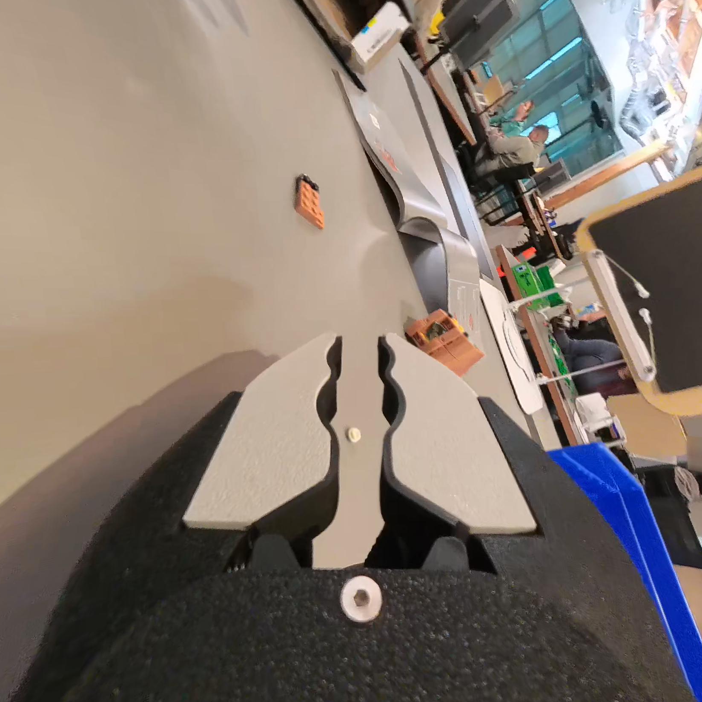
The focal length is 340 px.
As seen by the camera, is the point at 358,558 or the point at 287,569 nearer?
the point at 287,569

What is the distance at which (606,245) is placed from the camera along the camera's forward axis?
0.536 meters

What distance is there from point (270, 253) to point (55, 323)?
0.365 ft

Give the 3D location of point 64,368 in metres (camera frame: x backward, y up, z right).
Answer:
(-0.110, -0.006, -0.089)

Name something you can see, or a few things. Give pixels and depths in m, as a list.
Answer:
- pale stud (353, 433): 0.198 m
- model (441, 339): 0.278 m
- orange plate (310, 202): 0.241 m

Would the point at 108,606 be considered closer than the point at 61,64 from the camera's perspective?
Yes

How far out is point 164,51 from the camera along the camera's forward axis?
19.3 centimetres

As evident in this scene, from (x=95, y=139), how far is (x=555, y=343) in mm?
2330

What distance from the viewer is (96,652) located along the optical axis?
0.047m

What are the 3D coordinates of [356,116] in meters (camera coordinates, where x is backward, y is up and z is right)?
(-0.374, 0.251, 0.007)

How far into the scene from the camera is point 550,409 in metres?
1.744

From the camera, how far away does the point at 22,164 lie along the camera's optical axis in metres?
0.122

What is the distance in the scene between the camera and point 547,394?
5.890 ft

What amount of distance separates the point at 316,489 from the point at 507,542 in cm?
3.7

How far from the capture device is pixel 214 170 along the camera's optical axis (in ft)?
0.626

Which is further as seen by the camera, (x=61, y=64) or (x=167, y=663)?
(x=61, y=64)

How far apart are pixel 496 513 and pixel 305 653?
0.134 ft

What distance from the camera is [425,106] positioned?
70.5cm
